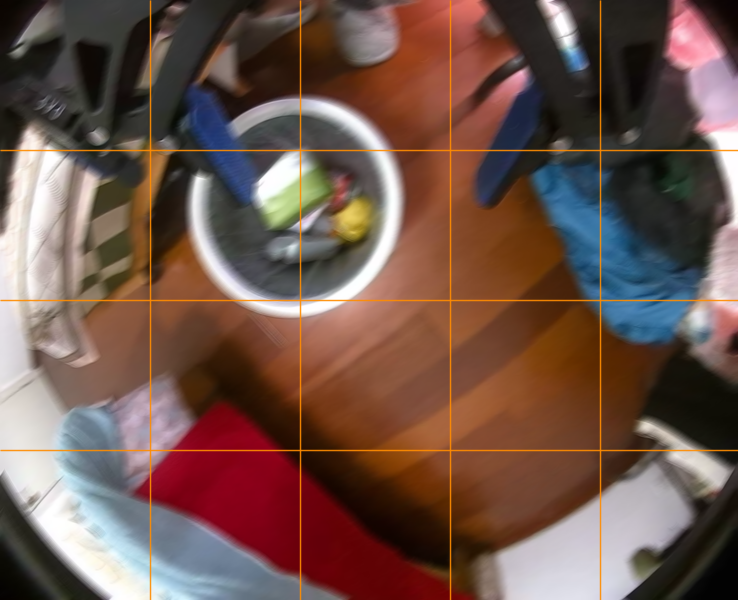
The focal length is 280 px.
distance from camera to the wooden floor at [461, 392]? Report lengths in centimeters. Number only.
62
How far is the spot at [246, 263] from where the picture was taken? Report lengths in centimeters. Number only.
36
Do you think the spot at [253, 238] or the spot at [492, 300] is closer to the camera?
spot at [253, 238]
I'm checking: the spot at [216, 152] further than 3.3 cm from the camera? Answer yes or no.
yes
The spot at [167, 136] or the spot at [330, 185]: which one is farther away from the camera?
spot at [330, 185]
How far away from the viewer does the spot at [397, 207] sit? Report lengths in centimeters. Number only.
28
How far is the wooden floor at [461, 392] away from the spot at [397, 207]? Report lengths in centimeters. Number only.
52
